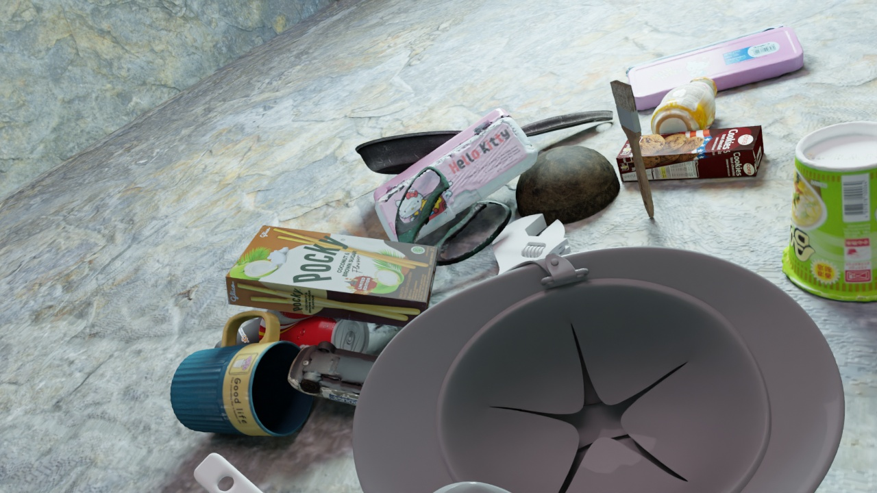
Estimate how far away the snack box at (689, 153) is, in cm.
69.2
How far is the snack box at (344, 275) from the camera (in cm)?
62.0
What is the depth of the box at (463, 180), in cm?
76.5
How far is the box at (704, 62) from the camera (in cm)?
87.1
